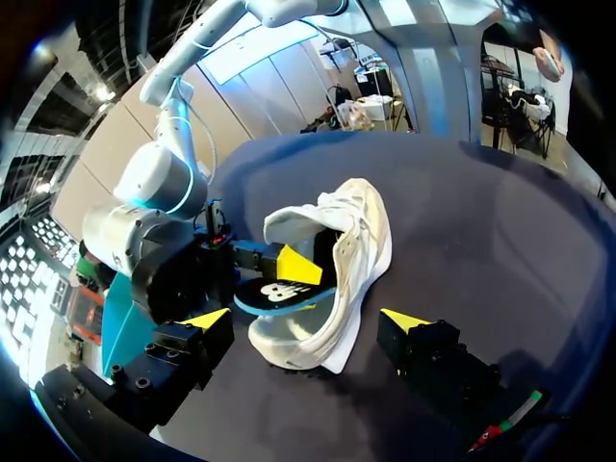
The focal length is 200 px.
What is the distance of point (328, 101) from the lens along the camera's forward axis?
97.08 inches

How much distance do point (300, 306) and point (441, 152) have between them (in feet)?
1.343

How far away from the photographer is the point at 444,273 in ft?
0.709

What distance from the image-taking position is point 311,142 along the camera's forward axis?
58.8 centimetres

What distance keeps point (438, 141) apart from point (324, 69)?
9.409ft

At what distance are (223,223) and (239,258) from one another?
35 mm

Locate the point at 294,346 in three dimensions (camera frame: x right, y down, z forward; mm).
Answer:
(-11, 98, 161)

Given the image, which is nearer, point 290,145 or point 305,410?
point 305,410

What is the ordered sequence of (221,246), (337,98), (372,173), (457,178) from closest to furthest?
(221,246) → (457,178) → (372,173) → (337,98)

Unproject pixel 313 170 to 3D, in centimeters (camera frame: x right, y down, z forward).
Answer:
(1.7, -16.0, 48.3)

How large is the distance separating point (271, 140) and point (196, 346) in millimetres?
847

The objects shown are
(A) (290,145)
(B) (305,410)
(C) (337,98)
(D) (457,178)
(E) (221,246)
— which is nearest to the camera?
(E) (221,246)

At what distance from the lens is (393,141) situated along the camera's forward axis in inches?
16.56

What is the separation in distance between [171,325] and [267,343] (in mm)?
111

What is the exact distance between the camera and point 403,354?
0.069 m

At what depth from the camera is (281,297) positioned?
0.155 metres

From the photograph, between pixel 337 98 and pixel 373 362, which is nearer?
pixel 373 362

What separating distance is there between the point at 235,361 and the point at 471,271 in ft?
1.225

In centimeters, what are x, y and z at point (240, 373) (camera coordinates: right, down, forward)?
(-10.4, 21.8, 25.5)

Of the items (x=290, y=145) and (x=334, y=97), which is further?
(x=334, y=97)

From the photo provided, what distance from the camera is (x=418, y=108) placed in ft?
1.924

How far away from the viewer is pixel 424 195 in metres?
0.297

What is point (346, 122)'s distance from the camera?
213.2 centimetres
